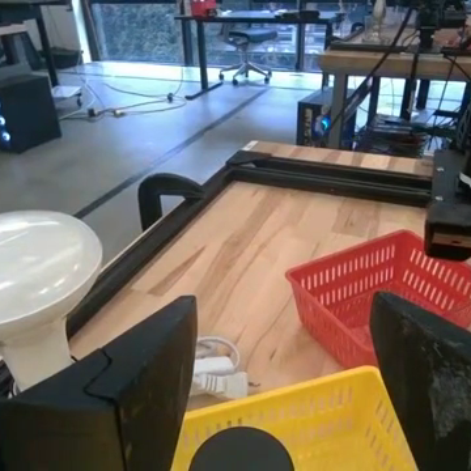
How much more must the gripper move forward for its fingers to be level with the red basket located at [385, 266]? Answer in a sentence.
I'd say 30.4 cm.
how far left or right do the fingers have to go to be in line with the red basket located at [385, 266]
Tell me briefly.
Something like 12.8 cm right.
